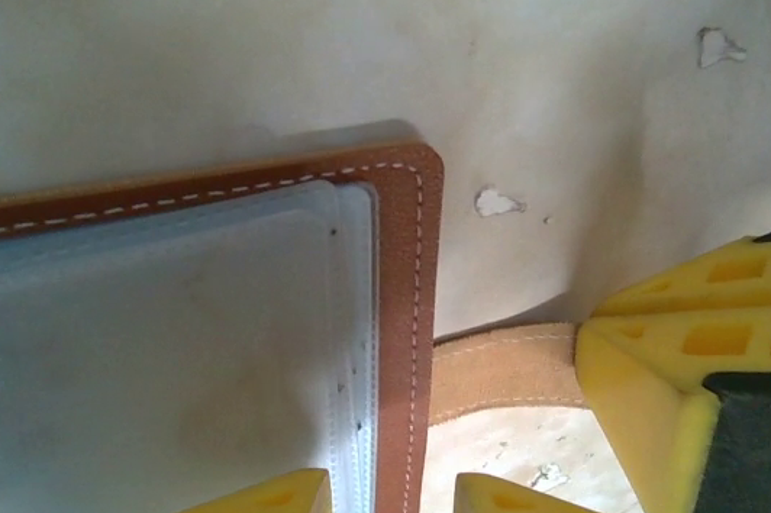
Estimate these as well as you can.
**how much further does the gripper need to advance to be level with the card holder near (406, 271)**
15 millimeters.

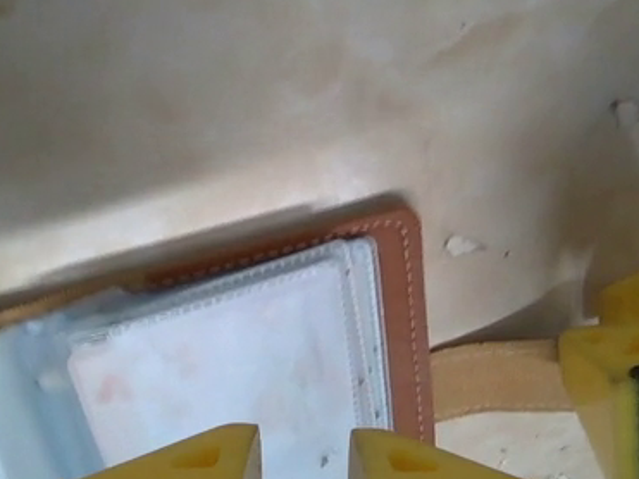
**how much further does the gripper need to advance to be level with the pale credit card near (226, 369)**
36 millimeters.

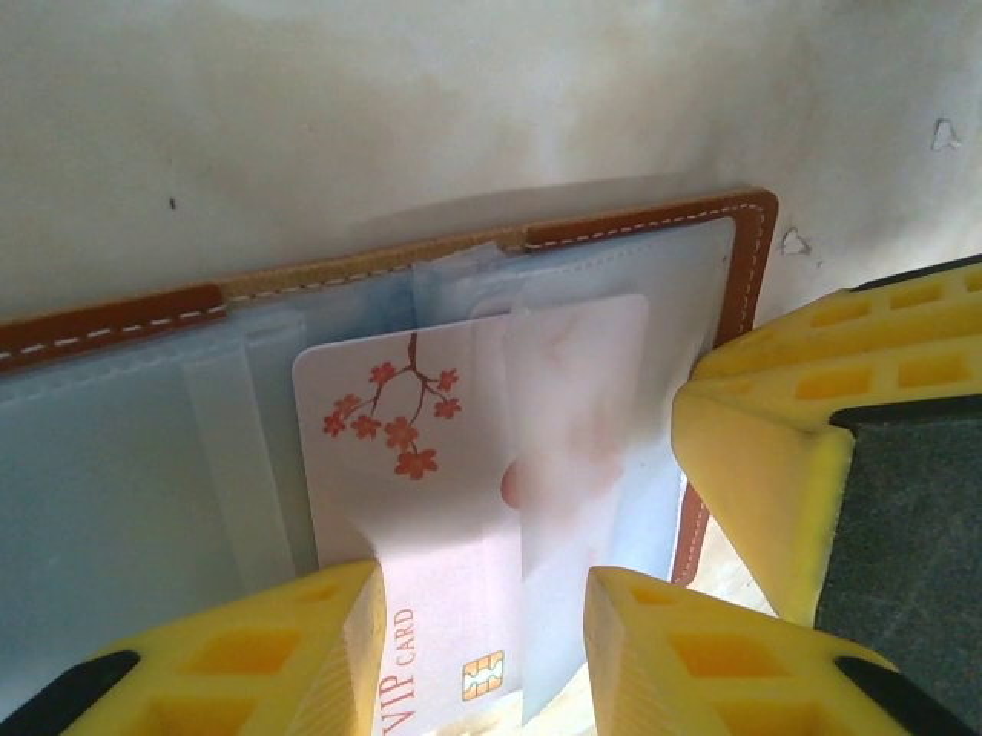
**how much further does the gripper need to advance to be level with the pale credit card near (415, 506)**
8 millimeters.

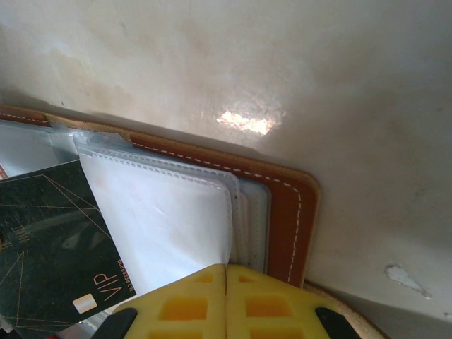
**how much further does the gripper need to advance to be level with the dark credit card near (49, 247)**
11 millimeters.

